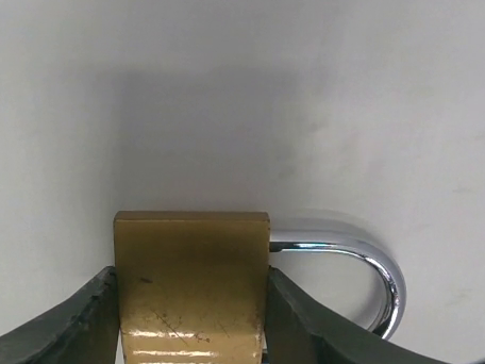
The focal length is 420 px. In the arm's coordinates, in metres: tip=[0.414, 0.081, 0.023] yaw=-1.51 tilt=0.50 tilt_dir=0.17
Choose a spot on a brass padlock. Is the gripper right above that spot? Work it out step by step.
Brass padlock: at (193, 255)
Going straight down, the gripper lands at: (193, 275)
Offset right in the image ~ 0.001 m
Offset up in the image ~ 0.013 m
Image right, in the arm's axes = (cos(yaw), sin(yaw)) = (cos(-1.51), sin(-1.51)) = (0.061, -0.998)
Image up, in the arm's axes = (-sin(yaw), cos(yaw)) = (0.998, 0.061)
Move = offset right * image right + offset up * image up = 0.001 * (0.061, -0.998) + 0.013 * (0.998, 0.061) = (0.013, 0.000) m
New position = tip + move = (0.414, 0.081) + (0.013, 0.000) = (0.427, 0.081) m
Length of the move = sqrt(0.013**2 + 0.000**2) = 0.013 m
Lined up (within 0.02 m)? 0.013 < 0.02, so yes
